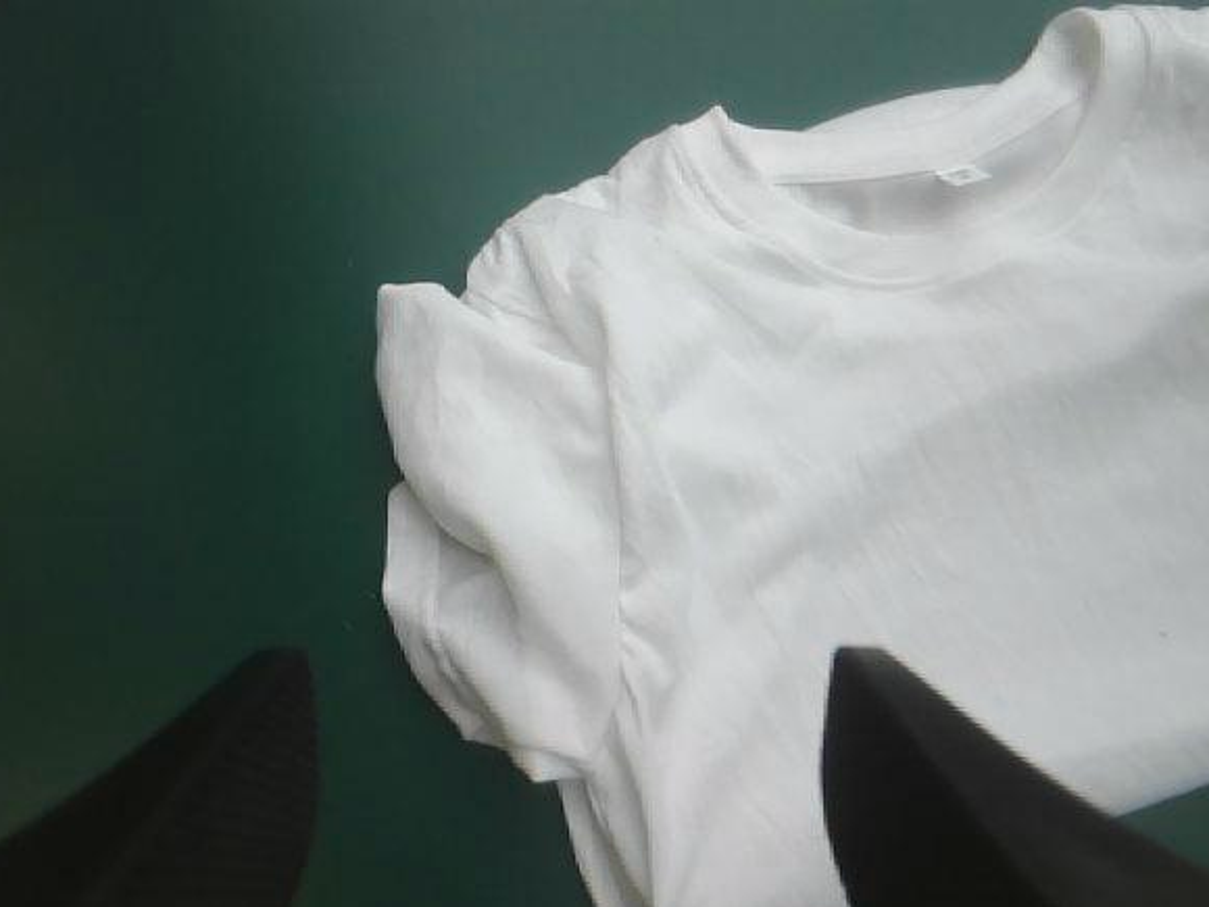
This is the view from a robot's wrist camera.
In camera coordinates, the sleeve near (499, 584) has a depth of thirty-six centimetres.
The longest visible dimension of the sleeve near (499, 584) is nineteen centimetres.
